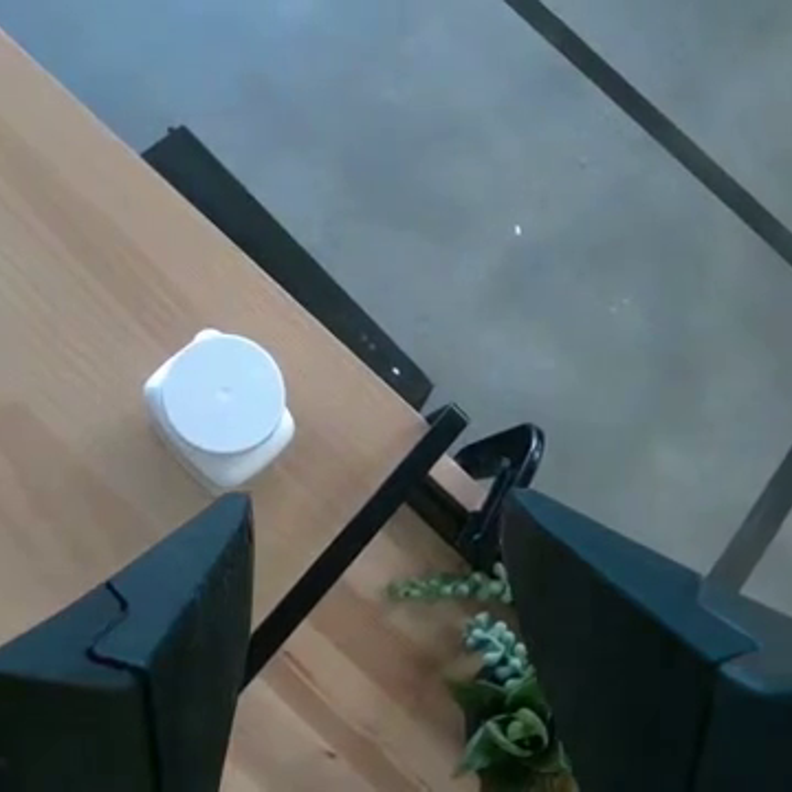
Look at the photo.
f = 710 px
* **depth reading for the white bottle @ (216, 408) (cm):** 22
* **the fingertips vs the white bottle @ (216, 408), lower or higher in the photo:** lower
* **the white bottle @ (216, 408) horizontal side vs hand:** left
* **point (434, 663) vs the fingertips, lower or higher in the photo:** lower
